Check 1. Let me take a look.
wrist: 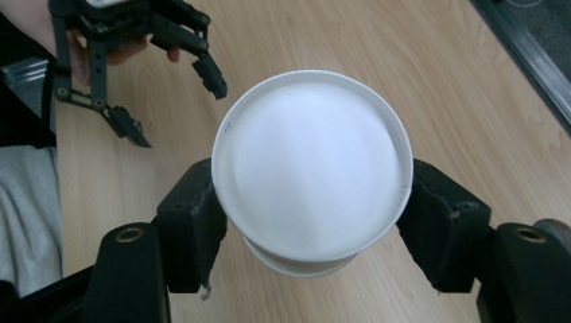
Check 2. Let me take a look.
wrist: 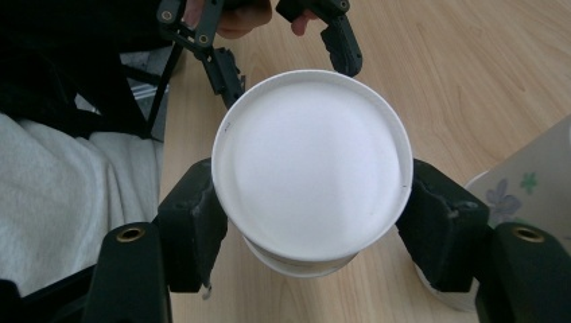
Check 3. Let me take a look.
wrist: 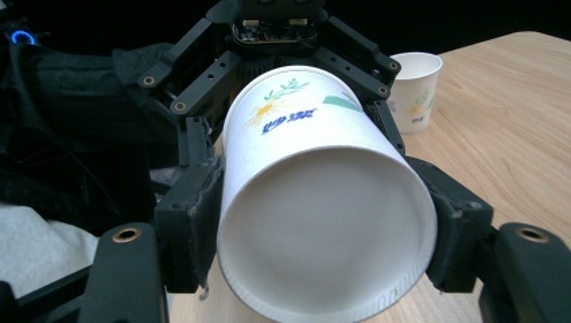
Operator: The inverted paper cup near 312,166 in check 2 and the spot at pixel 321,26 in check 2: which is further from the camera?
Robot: spot at pixel 321,26 in check 2
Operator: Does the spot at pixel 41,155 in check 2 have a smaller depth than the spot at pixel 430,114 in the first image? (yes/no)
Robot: yes
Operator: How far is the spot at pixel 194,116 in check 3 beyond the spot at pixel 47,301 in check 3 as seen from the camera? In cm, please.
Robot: 7.9
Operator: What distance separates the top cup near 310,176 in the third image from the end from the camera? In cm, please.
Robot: 8.3
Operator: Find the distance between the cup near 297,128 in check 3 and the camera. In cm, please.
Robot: 7.0
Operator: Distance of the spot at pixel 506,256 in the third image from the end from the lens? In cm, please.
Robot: 6.0
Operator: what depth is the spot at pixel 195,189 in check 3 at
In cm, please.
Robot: 7.5
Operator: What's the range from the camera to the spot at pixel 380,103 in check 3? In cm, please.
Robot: 16.5
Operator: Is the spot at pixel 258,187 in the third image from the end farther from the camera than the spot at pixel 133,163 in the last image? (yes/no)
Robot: no
